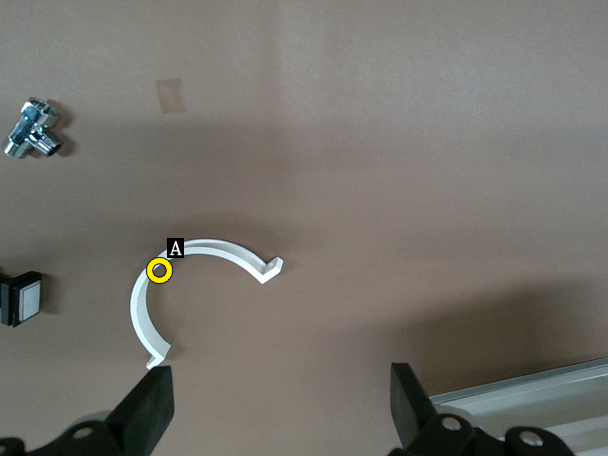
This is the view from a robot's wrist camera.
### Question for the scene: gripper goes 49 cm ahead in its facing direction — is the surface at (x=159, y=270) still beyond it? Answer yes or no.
no

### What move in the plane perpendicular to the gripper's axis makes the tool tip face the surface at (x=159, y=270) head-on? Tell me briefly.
Slide 14.9 cm left and 0.1 cm up.

